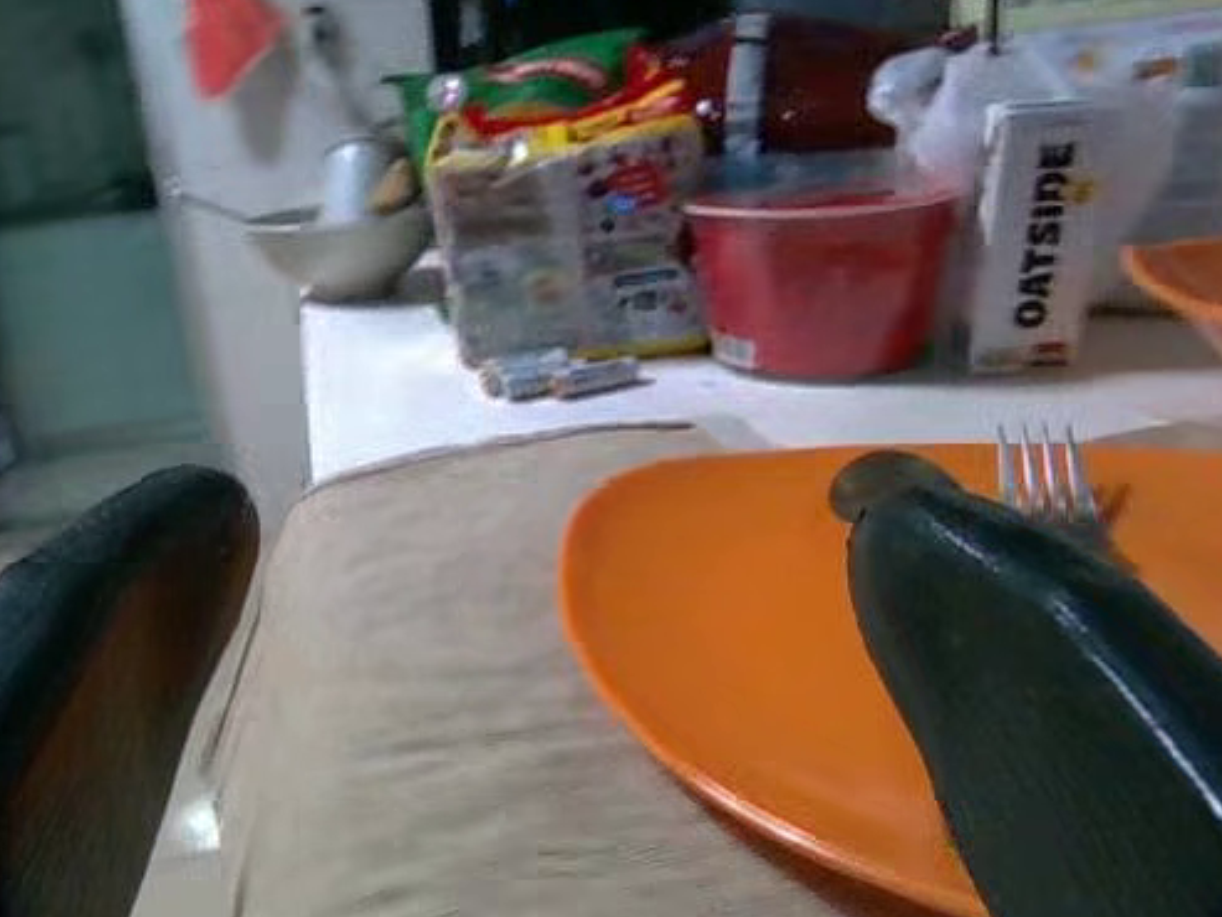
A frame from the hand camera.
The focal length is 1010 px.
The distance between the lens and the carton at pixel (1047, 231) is 16.8 in.
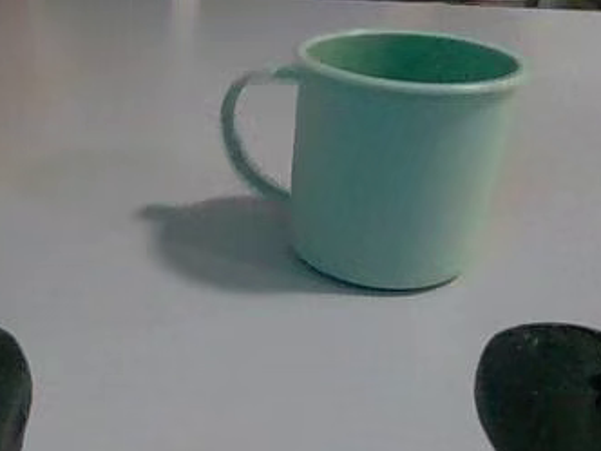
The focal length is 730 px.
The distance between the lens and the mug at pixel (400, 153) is 9.7 in.
